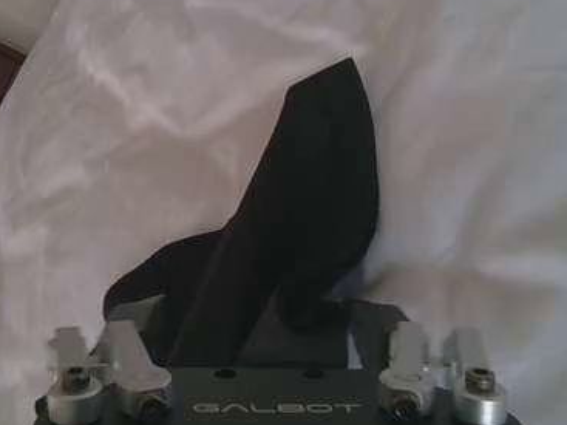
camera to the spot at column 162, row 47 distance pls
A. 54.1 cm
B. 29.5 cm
A.
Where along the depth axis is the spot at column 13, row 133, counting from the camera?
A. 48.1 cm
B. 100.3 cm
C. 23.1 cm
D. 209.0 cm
B.
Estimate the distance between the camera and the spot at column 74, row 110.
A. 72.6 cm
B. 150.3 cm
A.
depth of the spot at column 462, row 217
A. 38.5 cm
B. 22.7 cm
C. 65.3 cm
B.
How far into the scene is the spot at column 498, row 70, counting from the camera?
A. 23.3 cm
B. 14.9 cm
A.
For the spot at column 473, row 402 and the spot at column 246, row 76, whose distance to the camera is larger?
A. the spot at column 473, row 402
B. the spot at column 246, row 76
B.
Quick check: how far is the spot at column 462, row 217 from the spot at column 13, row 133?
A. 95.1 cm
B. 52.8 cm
A.
